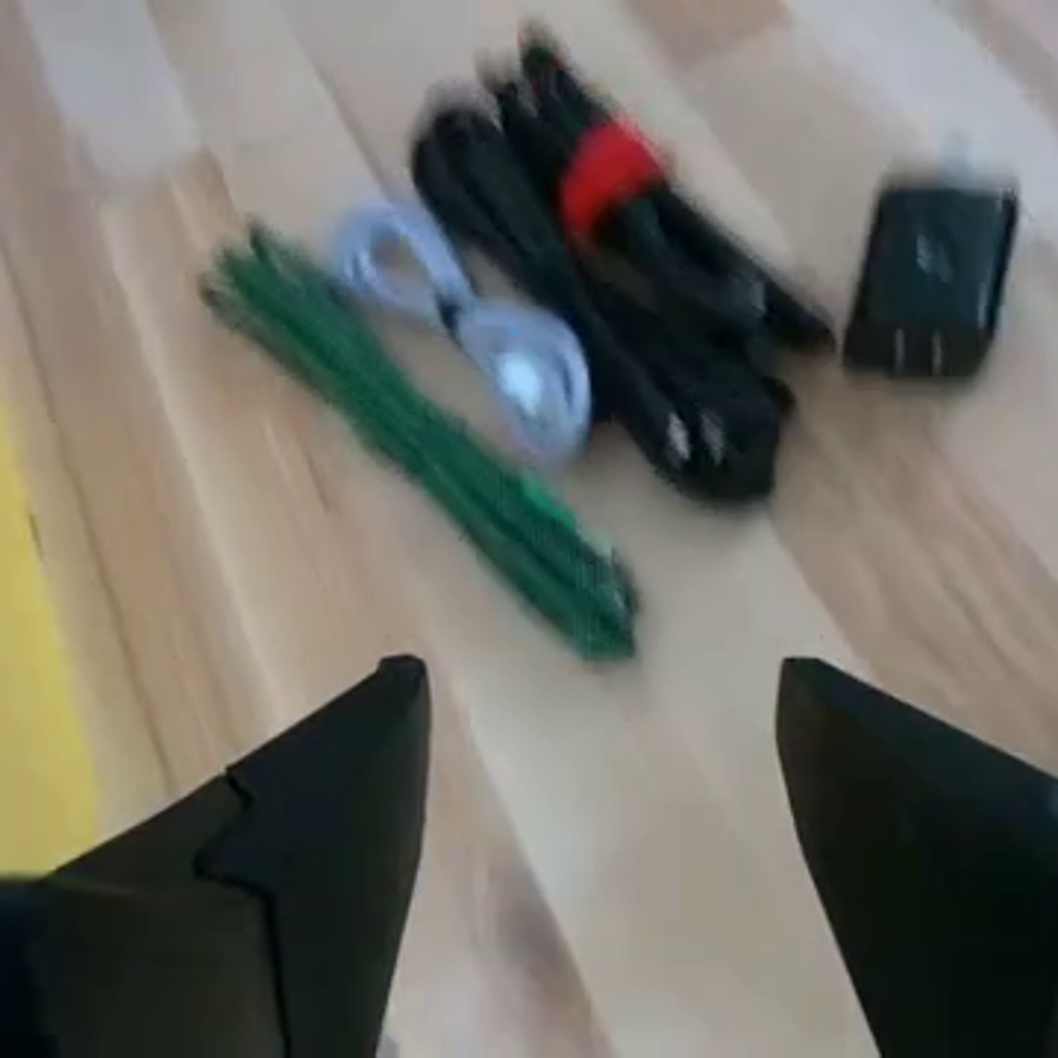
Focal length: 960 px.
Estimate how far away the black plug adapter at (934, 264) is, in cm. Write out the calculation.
Real size ≈ 4.6 cm
Opposite edges: (912, 378), (952, 179)
Size in pixels = √((952 − 912)² + (378 − 179)²) = 203 px
Distance from the camera = focal length × real size ÷ size in pixels = 960 × 4.6 ÷ 203 = 21.8 cm
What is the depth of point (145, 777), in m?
0.24
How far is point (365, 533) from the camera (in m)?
0.26
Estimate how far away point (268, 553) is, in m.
0.26
